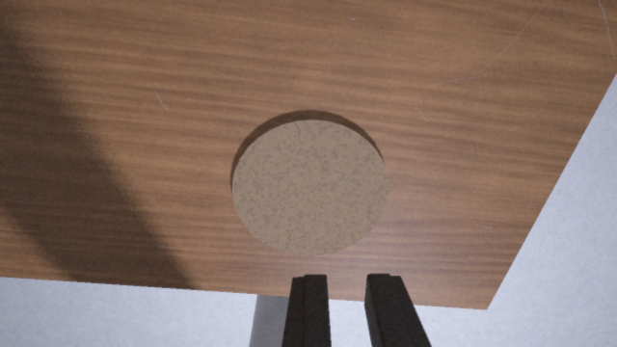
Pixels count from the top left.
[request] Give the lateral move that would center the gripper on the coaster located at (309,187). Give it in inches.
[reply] 0.4in to the left.
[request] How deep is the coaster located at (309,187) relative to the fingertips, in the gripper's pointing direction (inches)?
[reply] The coaster located at (309,187): 3.5in.
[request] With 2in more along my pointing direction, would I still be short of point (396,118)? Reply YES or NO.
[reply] YES.
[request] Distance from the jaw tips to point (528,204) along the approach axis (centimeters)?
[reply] About 9.6cm.
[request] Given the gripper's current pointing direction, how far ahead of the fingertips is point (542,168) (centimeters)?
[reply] Around 9.7cm forward.
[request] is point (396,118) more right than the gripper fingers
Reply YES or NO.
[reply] YES.
